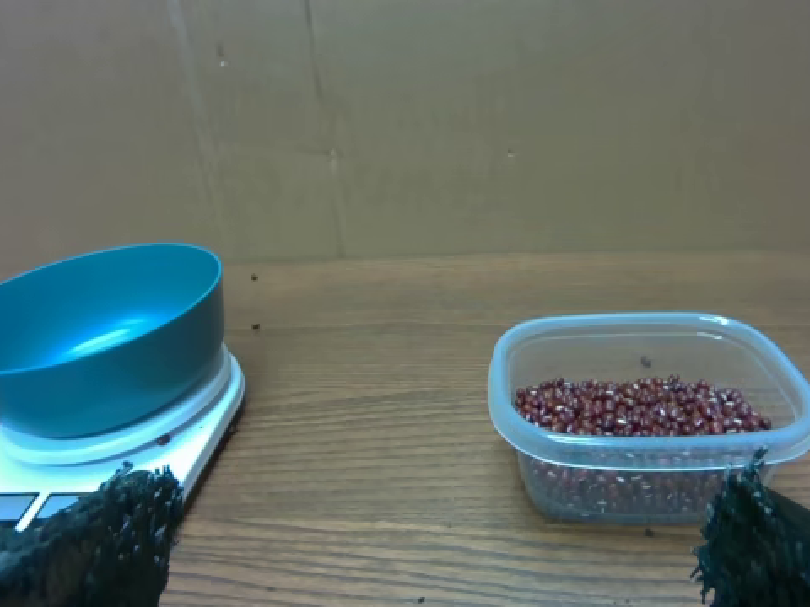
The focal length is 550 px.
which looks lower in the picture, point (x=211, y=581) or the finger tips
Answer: Point (x=211, y=581) is lower in the picture.
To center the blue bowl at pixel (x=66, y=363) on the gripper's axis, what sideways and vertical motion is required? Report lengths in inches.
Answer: The in-plane displacement from the gripper axis to the blue bowl at pixel (x=66, y=363) amounts to 7.8 inches left and 2.9 inches down.
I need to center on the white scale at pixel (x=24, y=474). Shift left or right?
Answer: Left for the white scale at pixel (x=24, y=474).
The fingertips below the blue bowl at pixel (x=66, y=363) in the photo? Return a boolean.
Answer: True.
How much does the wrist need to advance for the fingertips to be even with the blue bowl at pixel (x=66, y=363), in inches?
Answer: Approximately 6.6 inches.
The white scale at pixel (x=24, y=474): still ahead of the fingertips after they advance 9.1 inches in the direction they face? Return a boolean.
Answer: false
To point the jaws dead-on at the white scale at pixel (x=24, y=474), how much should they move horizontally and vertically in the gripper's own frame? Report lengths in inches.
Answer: Move the gripper 10.0 inches left and 6.2 inches down.
